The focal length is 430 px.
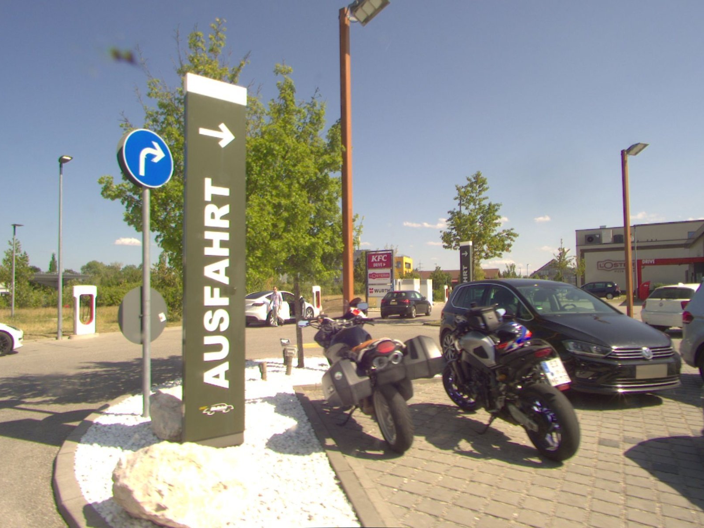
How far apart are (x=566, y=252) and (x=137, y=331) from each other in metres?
36.4

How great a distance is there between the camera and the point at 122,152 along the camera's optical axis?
4.49 m

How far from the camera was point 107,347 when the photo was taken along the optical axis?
487 inches

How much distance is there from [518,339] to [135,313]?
19.9 m

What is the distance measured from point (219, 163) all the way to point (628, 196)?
15.5m

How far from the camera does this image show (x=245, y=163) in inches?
151

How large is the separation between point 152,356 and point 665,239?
69.1 m

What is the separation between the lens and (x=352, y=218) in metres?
7.16

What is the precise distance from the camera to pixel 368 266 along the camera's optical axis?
3308 centimetres

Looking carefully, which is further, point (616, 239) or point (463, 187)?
point (616, 239)

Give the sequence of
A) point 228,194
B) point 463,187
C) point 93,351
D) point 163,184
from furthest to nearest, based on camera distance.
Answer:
point 463,187, point 93,351, point 163,184, point 228,194

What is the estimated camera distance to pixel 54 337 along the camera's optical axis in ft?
49.4

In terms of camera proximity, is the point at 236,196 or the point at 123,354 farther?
the point at 123,354

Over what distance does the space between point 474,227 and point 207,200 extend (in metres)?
15.0

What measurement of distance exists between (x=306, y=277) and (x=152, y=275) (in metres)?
44.6

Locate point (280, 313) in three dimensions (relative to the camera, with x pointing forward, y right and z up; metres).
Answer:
(19.53, -3.24, -2.15)

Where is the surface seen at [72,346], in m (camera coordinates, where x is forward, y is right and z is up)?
(13.10, -8.43, -2.39)

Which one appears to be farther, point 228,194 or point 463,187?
point 463,187

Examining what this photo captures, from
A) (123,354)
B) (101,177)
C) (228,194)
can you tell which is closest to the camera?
(228,194)

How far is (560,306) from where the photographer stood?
758 cm

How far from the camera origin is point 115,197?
542cm

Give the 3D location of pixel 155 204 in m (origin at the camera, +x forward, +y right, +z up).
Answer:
(5.22, -2.35, 0.68)

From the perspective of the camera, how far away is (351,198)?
284 inches
